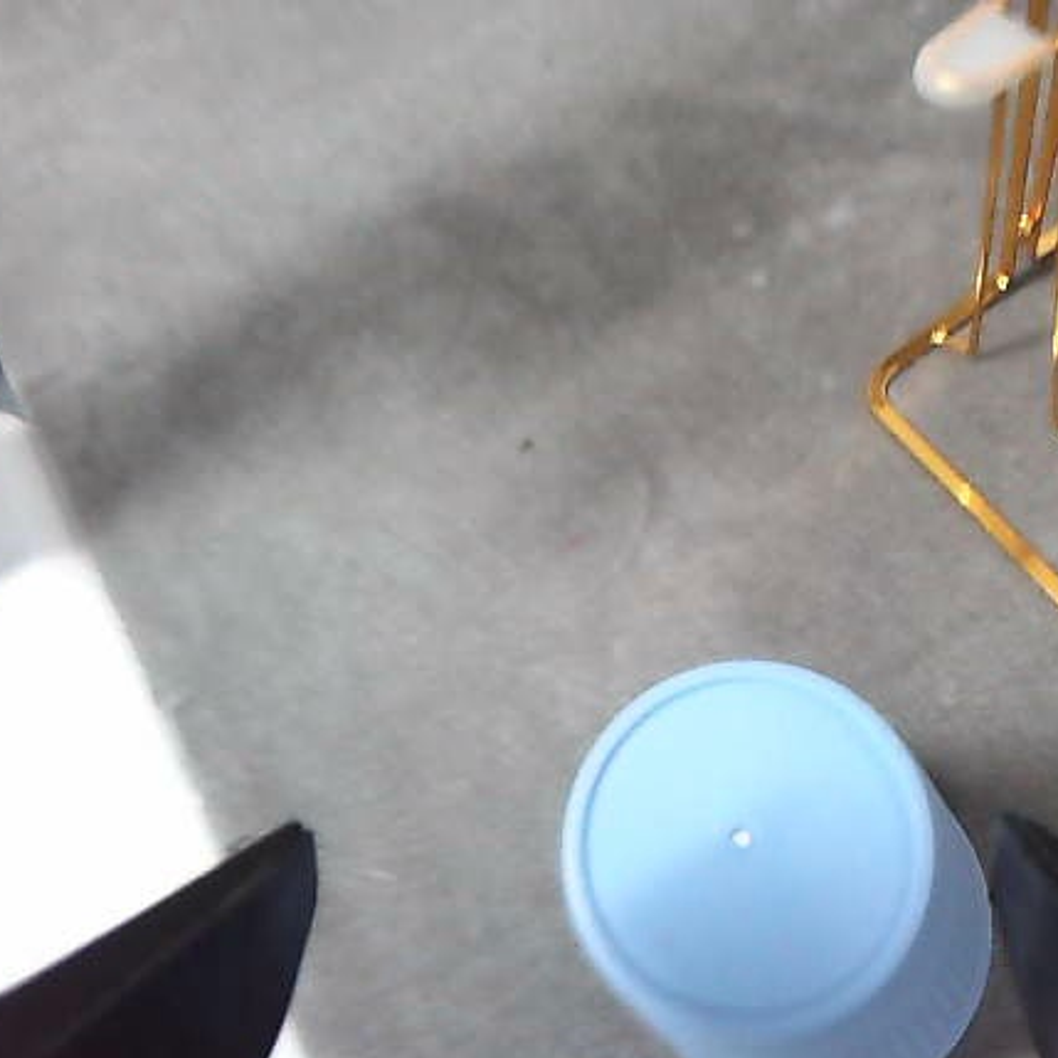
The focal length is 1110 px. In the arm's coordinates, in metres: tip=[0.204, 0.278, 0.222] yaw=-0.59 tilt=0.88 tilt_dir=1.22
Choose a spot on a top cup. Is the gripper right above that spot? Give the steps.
Top cup: pixel (746, 852)
Where the gripper would land: (784, 973)
Gap right in the picture ≈ -0.006 m
Gap up in the picture ≈ 0.021 m
Picture right, in the arm's axes = (cos(yaw), sin(yaw)) = (cos(-0.59), sin(-0.59)) = (0.831, -0.556)
Picture up, in the arm's axes = (-sin(yaw), cos(yaw)) = (0.556, 0.831)
Move = gap right · picture right + gap up · picture up = -0.006 · (0.831, -0.556) + 0.021 · (0.556, 0.831) = (0.007, 0.021) m
Goal = tip + move = (0.204, 0.278) + (0.007, 0.021) = (0.211, 0.299) m
Length of the move = √(0.007² + 0.021²) = 0.022 m
Lined up (within 0.02 m)? 0.022 ≥ 0.02, so no
